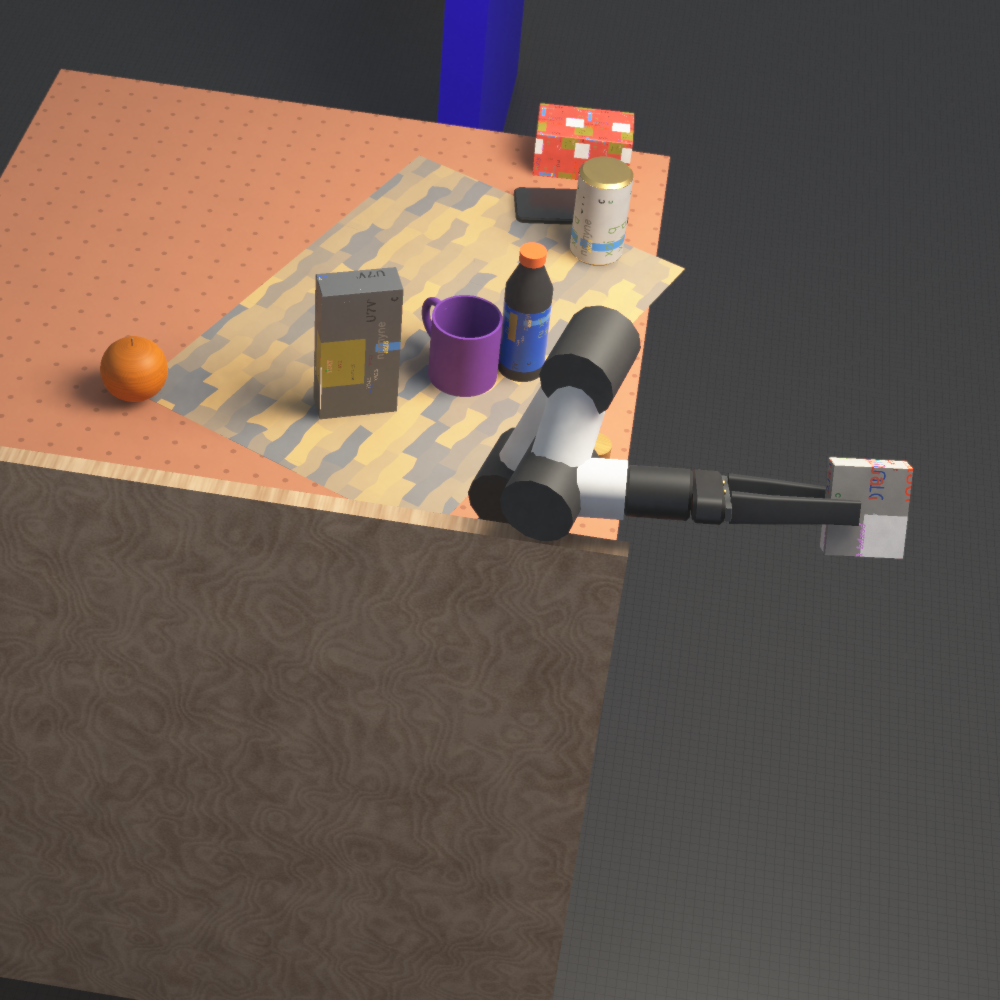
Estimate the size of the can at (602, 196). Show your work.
Actual span ≈ 13.2 cm
Edges: (593, 264), (608, 157)
Span in the image = √((608 - 593)² + (264 - 157)²) = 108 px
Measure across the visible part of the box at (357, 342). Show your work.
Actual span ≈ 9.5 cm
Edges: (314, 342), (400, 343)
Span in the image = √((400 - 314)² + (343 - 342)²) = 86 px
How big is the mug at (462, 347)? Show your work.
Actual span ≈ 11.6 cm
Edges: (462, 295), (462, 396)
Span in the image = 396 - 295 = 101 px
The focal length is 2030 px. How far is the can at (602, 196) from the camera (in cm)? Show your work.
Depth = focal length × actual span / span in the image = 2030 × 13.2 / 108 = 248.1 cm
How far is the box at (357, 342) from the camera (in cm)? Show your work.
Depth = focal length × actual span / span in the image = 2030 × 9.5 / 86 = 224.2 cm
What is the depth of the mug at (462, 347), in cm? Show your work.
Depth = focal length × actual span / span in the image = 2030 × 11.6 / 101 = 233.1 cm
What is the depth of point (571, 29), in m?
4.355
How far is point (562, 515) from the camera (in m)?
1.883
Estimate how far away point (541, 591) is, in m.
1.974
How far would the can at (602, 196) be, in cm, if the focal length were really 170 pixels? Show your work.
Depth = focal length × actual span / span in the image = 170 × 13.2 / 108 = 20.8 cm
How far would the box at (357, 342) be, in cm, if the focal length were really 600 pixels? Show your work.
Depth = focal length × actual span / span in the image = 600 × 9.5 / 86 = 66.3 cm
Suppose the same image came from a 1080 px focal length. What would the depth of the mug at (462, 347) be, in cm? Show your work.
Depth = focal length × actual span / span in the image = 1080 × 11.6 / 101 = 124.0 cm
